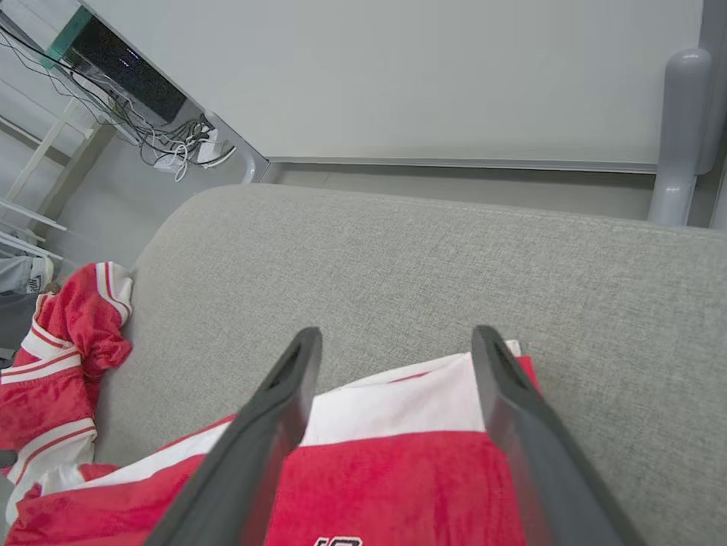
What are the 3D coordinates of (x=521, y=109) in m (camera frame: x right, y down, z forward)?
(0.196, -0.203, 0.451)

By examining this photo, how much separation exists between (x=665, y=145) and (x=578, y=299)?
1.000 ft

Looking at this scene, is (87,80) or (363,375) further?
(87,80)

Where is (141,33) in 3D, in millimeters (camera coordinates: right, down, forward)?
(-444, -478, 760)

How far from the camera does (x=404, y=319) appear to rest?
25.1 cm

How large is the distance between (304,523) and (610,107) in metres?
0.468

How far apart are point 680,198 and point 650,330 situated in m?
0.344

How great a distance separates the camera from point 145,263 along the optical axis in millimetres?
486

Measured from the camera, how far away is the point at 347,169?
0.843 metres

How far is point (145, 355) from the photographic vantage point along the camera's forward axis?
369mm

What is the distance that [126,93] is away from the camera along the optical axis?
146.6 cm

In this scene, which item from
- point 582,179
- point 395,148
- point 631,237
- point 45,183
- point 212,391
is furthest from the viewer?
point 45,183

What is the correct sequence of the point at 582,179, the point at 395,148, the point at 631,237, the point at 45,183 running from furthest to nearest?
the point at 45,183, the point at 395,148, the point at 582,179, the point at 631,237

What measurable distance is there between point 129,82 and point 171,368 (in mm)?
1555

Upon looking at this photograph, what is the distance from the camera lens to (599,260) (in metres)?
0.210

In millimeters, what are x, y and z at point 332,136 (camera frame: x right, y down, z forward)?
(-62, -271, 748)

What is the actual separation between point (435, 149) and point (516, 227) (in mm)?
405

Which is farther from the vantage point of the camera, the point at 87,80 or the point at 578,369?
the point at 87,80

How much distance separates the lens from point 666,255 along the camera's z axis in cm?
19.3

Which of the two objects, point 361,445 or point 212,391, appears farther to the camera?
point 212,391

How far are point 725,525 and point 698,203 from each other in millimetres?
428

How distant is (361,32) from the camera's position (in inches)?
18.90

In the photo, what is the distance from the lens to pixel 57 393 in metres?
0.352
